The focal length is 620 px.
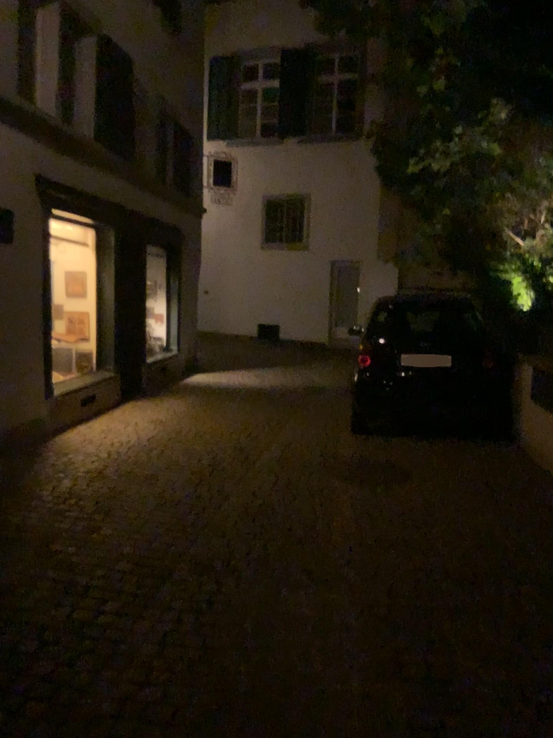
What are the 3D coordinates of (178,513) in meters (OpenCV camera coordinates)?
(-0.66, 1.04, 4.27)

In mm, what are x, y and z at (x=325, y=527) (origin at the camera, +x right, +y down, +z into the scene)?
(328, 1089, 4074)

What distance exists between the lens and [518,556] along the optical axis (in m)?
3.64

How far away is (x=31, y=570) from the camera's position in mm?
3277

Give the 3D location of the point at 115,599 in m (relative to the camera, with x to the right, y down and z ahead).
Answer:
(-0.78, 1.17, 3.05)

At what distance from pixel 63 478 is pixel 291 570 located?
7.05 feet

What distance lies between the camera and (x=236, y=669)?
250 cm

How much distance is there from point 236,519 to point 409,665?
6.13ft

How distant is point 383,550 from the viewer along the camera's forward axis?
3.71 meters

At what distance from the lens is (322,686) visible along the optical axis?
7.89 ft

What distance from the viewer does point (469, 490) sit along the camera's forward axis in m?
4.70

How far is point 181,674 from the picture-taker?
2.47 metres

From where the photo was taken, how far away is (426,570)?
11.3 ft

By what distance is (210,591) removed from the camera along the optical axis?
10.4 ft
